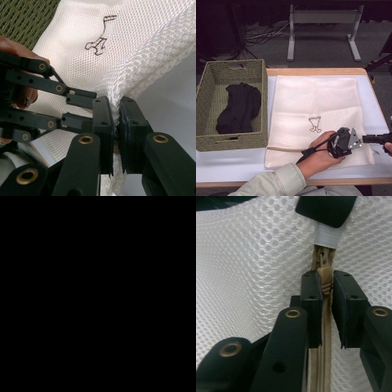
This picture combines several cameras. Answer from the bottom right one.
the point at 268,252 distance to camera = 4.9 inches.
greater camera distance (the point at 296,304, the point at 275,287) = The point at 275,287.
farther object (the point at 211,329 | the point at 302,360) = The point at 211,329.
camera-to-point at 337,367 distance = 5.1 inches.
direct distance the point at 337,367–the point at 296,304 = 2.7 inches.
camera depth of the point at 242,303 = 6.2 inches.
the point at 268,252–the point at 275,287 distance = 0.9 inches.
